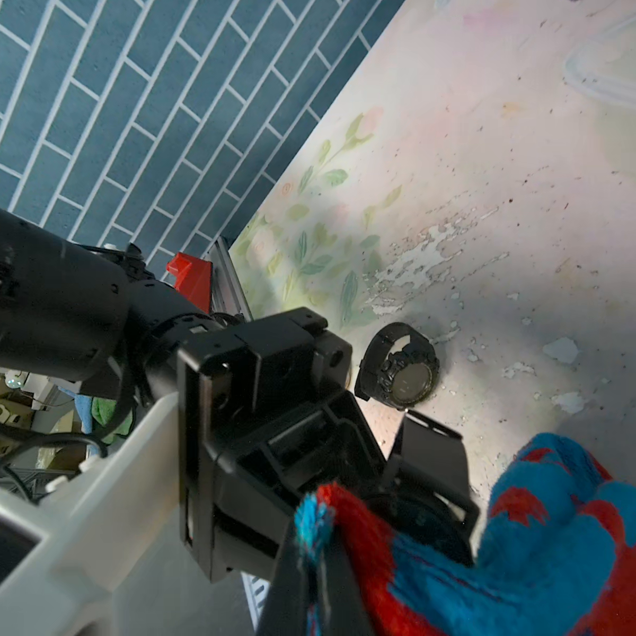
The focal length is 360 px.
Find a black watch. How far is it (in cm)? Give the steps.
Location: (399, 376)
Edges: (364, 356), (438, 376)
Apparent size = sqrt((438 - 364)^2 + (376 - 356)^2) = 77 px
Real size: about 6.6 cm
Depth = focal length * real size / apparent size = 360 * 6.6 / 77 = 30.9 cm
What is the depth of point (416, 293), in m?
0.359
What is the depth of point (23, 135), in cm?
48.6
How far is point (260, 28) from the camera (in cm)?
51.7
